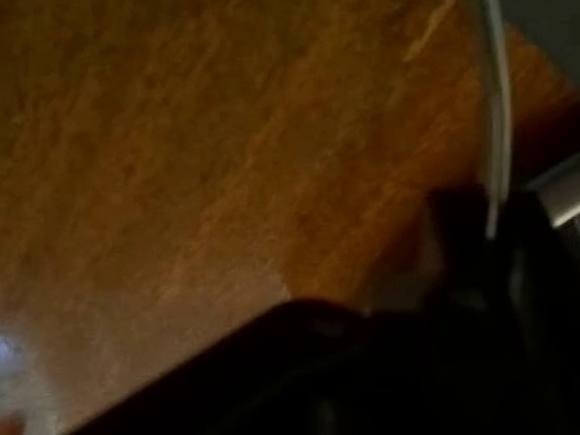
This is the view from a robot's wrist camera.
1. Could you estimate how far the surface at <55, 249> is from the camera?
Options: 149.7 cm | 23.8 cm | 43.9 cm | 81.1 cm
23.8 cm
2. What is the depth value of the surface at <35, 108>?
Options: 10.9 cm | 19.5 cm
19.5 cm
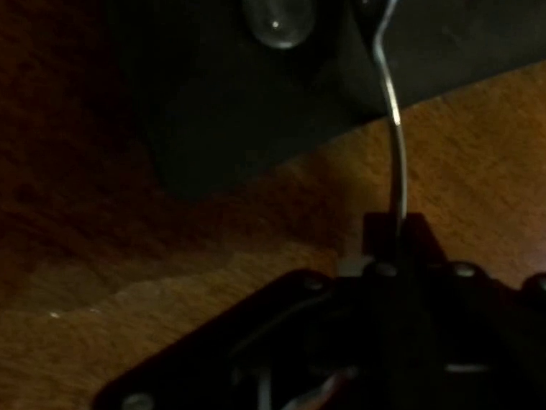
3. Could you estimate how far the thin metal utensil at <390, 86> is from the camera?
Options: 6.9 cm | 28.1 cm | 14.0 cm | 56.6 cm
14.0 cm
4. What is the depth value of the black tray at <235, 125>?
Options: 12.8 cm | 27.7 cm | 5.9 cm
12.8 cm
